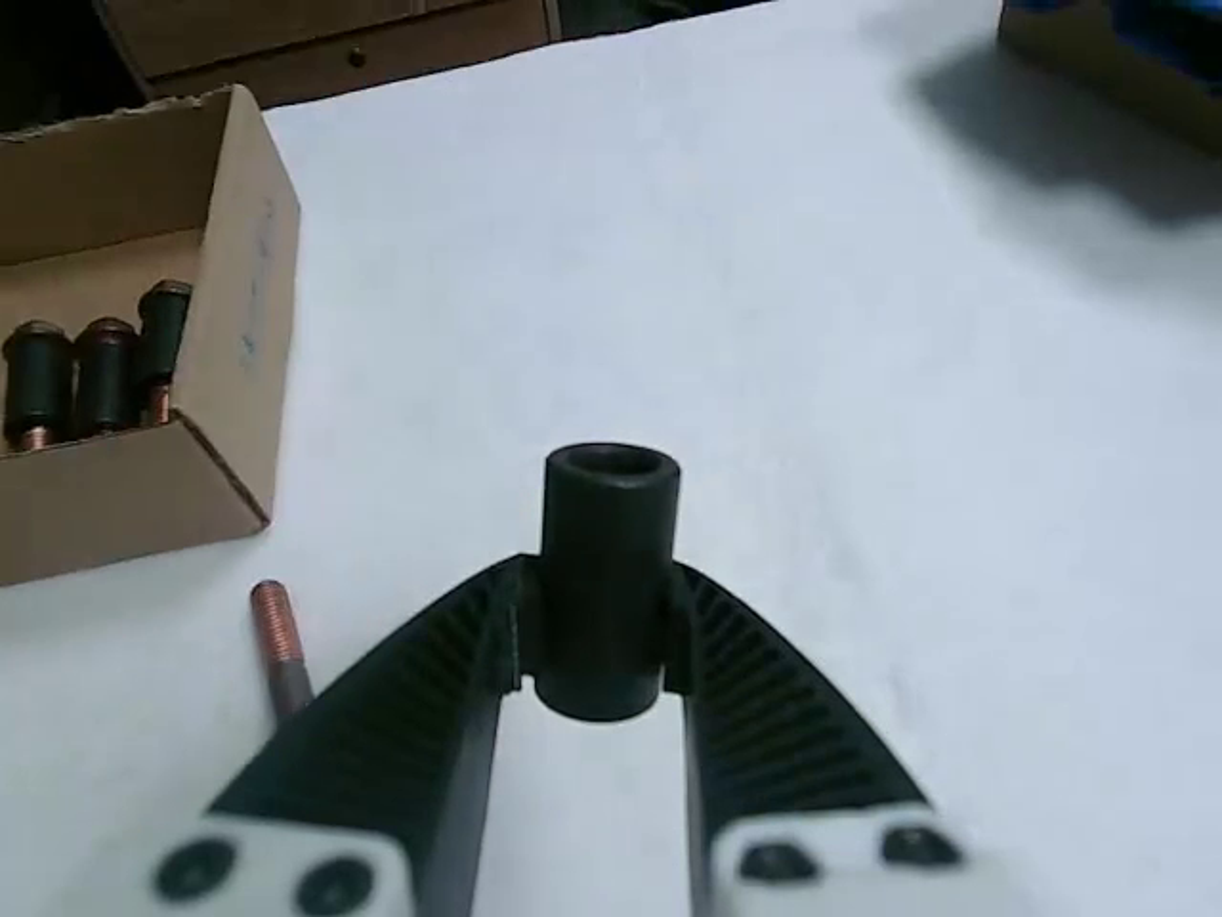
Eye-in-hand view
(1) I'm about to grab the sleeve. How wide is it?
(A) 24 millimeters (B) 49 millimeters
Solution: (A) 24 millimeters
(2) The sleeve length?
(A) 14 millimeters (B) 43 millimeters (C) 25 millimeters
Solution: (B) 43 millimeters
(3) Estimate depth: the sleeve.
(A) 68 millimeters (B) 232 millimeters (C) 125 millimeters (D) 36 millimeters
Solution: (C) 125 millimeters
